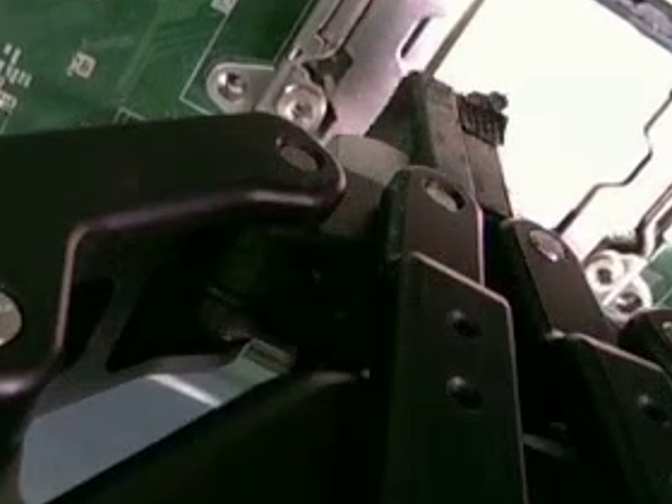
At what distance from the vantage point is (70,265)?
81 mm

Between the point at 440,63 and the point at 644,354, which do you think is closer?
the point at 644,354

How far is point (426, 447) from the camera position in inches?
2.98

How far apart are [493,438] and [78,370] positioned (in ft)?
0.13

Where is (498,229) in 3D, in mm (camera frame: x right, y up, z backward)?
(22, 3, -127)

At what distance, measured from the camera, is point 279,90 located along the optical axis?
17.2 cm

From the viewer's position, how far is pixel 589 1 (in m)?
0.16

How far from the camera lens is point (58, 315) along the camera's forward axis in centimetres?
7.6

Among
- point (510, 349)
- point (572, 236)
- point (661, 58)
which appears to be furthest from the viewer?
point (572, 236)

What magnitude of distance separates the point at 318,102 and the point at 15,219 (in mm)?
95

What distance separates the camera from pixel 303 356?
0.364 ft

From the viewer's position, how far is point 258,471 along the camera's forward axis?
0.08 metres

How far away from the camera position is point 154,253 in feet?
0.31

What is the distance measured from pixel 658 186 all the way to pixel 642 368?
0.09 metres

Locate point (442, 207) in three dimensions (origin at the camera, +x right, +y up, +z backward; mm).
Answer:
(13, 6, -118)

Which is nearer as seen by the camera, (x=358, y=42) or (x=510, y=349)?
(x=510, y=349)

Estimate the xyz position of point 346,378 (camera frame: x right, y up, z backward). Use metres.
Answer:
(0.001, -0.012, -0.091)

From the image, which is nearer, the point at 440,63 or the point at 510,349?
the point at 510,349

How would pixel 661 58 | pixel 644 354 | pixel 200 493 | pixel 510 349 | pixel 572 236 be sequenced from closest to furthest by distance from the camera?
pixel 200 493, pixel 510 349, pixel 644 354, pixel 661 58, pixel 572 236

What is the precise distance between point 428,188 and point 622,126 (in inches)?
2.55

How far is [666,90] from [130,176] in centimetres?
10.9

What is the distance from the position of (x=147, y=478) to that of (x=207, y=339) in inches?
1.44

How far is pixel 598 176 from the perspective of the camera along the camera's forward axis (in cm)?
17.6
